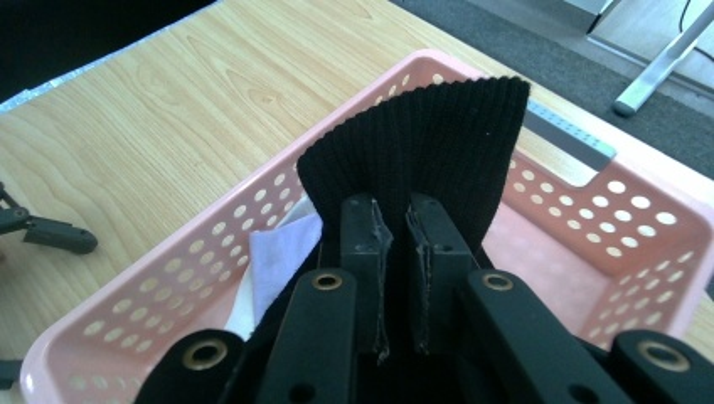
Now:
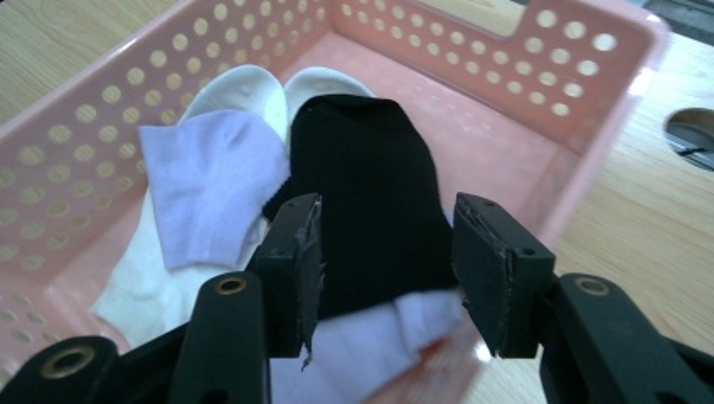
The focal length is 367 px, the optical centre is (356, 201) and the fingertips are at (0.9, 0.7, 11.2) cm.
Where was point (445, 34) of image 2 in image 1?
[518, 169]
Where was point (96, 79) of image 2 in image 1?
[232, 202]
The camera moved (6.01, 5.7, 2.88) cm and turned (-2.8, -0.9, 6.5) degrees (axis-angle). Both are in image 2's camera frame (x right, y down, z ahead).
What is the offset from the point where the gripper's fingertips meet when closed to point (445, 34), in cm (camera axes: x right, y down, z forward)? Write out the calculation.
Match in image 1: (518, 169)
Lens distortion: small
Without the rotation = (518, 169) rotated by (2.8, 0.9, -6.5) degrees = (520, 132)
Shift in y = 132 - 34 = 98 px
Pixels from centre = 132 - 201 = -69 px
Depth = (focal length * move down - pixels from centre * move ahead) / shift = (367 * 5.7 - (-69) * 2.88) / 98 = (2091.9 - (-198.72)) / 98 = 2290.62 / 98 = 23.4 cm
Right of the camera = (x - centre x) * depth / focal length = (445 - 356) * 23.4 / 367 = 5.7 cm
Down from the camera = (y - centre y) * depth / focal length = (34 - 201) * 23.4 / 367 = -10.6 cm
From the fingertips = (right, down, depth) - fingertips = (5.7, -10.6, 23.4) - (0.9, 0.7, 11.2) = (4.8, -11.3, 12.2) cm
Between the fingers? no
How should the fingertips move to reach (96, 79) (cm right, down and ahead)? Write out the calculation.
Match in image 1: (232, 202)
Lens distortion: small
Without the rotation = (232, 202) rotated by (2.8, 0.9, -6.5) degrees = (238, 198)
Shift in x = 238 - 96 = 142 px
Pixels from centre = 238 - 356 = -118 px
Depth = (focal length * move right - pixels from centre * move ahead) / shift = (367 * 6.01 - (-118) * 2.88) / 142 = (2205.67 - (-339.84)) / 142 = 2545.51 / 142 = 17.9 cm
Right of the camera = (x - centre x) * depth / focal length = (96 - 356) * 17.9 / 367 = -12.7 cm
Down from the camera = (y - centre y) * depth / focal length = (79 - 201) * 17.9 / 367 = -6.0 cm
From the fingertips = (right, down, depth) - fingertips = (-12.7, -6.0, 17.9) - (0.9, 0.7, 11.2) = (-13.6, -6.7, 6.7) cm
Between the fingers? no
